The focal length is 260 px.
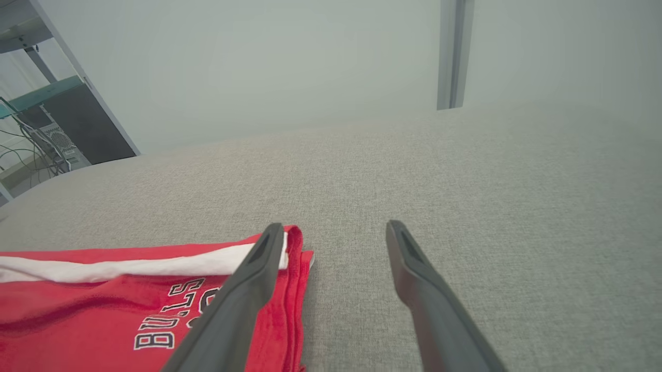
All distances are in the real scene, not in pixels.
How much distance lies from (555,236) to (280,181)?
9.33 inches

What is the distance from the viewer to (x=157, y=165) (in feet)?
1.30

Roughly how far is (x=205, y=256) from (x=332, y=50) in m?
0.59

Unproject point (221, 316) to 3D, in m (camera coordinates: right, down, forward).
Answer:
(-0.027, 0.028, 0.064)

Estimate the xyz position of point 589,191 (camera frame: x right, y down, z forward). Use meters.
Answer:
(0.203, -0.012, 0.190)

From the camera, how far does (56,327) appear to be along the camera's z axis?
0.516ft

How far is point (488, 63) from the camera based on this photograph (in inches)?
22.49

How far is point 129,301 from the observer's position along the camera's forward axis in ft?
0.56

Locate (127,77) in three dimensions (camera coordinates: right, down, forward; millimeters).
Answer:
(-566, -365, 701)

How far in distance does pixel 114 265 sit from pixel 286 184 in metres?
0.16

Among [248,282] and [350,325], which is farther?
[350,325]

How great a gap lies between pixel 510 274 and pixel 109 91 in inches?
40.66

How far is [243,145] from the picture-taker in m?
0.40

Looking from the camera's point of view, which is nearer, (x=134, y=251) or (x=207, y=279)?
(x=207, y=279)

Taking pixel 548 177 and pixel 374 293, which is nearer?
pixel 374 293

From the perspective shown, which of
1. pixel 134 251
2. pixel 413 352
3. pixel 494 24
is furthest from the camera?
pixel 494 24

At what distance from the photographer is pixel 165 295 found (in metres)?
0.18

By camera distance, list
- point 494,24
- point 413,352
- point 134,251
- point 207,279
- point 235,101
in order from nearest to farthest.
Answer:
point 413,352 < point 207,279 < point 134,251 < point 494,24 < point 235,101

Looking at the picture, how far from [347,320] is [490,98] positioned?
0.69 meters

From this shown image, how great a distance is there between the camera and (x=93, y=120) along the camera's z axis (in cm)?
140.9

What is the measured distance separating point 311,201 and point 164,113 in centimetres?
76.2

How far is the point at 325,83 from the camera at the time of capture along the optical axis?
646mm

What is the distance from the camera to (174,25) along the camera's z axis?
60.2cm
